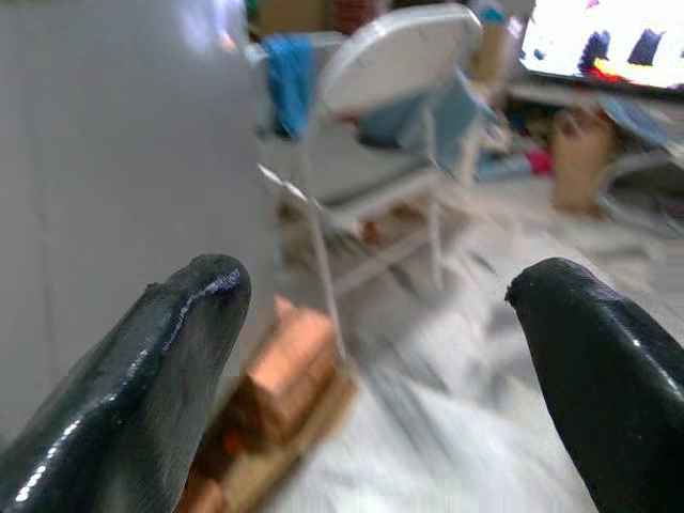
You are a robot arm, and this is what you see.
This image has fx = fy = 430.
which nearer the spot at pixel (x=319, y=442) vs the spot at pixel (x=62, y=388): The spot at pixel (x=62, y=388)
depth at the spot at pixel (x=436, y=465): 85.6 cm
the spot at pixel (x=363, y=369) z distance from camera: 103.8 cm
sensor-to-spot at pixel (x=45, y=170) distance: 36.3 cm
distance from camera to the spot at pixel (x=512, y=449): 88.4 cm
